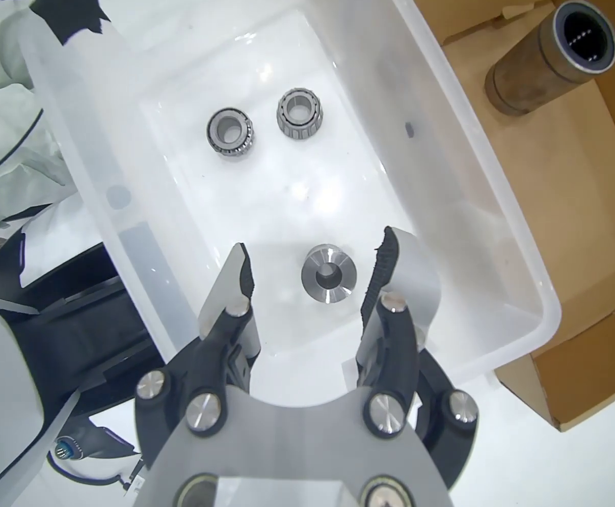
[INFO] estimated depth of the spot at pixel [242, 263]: 0.107m
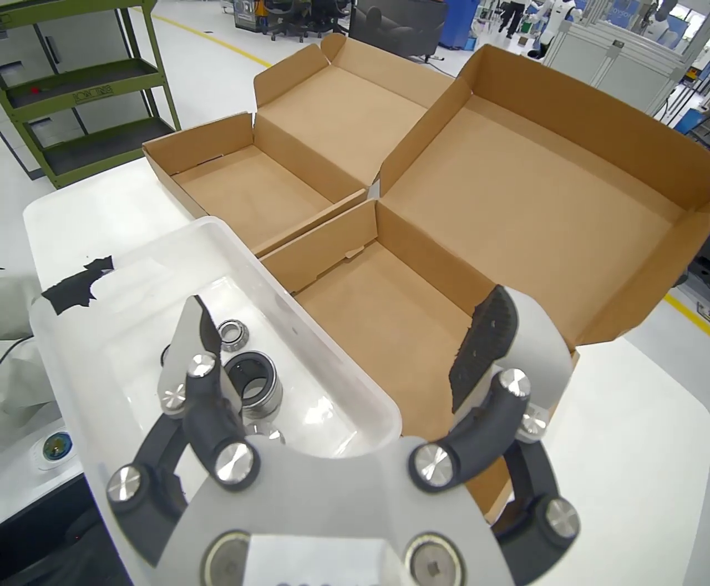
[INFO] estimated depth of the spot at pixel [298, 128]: 0.477m
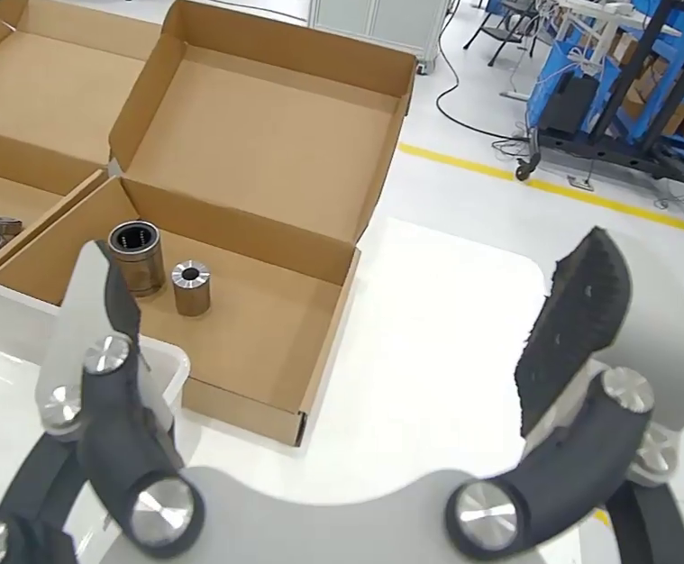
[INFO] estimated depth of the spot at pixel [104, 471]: 0.072m
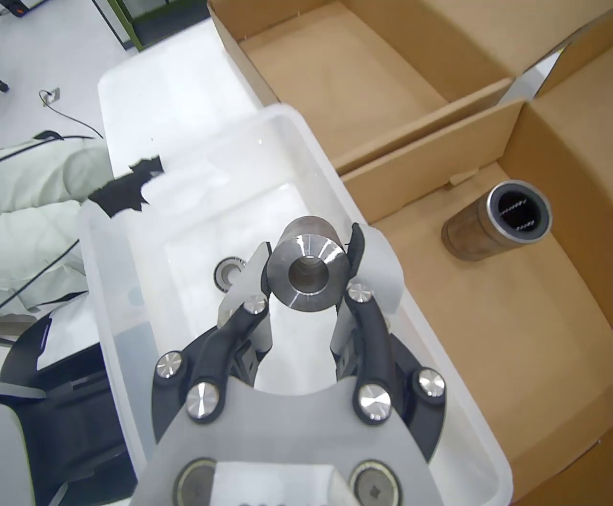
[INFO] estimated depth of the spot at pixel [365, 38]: 0.309m
